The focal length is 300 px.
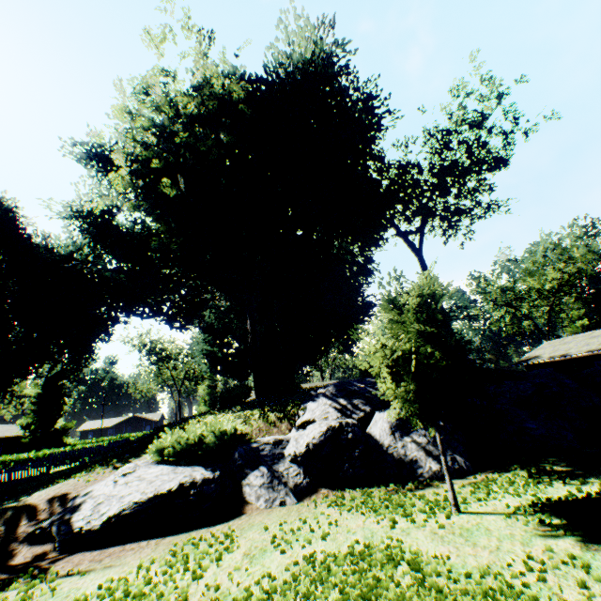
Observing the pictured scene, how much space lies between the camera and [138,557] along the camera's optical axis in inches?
227

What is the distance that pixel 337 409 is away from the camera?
10453mm

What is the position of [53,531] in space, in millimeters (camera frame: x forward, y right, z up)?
(6816, -5613, -5229)

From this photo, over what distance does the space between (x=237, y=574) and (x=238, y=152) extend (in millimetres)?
19195

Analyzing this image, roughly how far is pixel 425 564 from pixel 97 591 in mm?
5069

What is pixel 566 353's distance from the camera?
97.4ft

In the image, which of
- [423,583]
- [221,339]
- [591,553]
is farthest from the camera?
[221,339]

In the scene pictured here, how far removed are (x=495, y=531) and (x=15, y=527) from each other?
10.8 metres

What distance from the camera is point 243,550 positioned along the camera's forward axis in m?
5.44

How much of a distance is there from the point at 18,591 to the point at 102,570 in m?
1.21

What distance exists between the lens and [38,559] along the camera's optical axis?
249 inches

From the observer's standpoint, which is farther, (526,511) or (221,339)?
(221,339)

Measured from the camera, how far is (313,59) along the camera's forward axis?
62.4 feet

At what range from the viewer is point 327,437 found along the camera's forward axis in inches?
357

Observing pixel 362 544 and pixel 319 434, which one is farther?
pixel 319 434

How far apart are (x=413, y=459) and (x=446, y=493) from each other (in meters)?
1.56

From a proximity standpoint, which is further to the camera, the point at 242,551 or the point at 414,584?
the point at 242,551

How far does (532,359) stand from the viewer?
33.2 m

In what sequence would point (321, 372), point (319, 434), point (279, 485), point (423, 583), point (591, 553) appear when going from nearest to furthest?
point (423, 583) < point (591, 553) < point (279, 485) < point (319, 434) < point (321, 372)

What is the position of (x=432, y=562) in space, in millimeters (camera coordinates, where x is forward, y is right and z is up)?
(4184, 1837, -3641)

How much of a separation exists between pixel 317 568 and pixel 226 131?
18.2 m

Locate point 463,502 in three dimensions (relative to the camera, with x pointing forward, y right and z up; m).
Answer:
(6.21, 3.37, -4.18)

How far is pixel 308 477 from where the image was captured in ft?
27.9
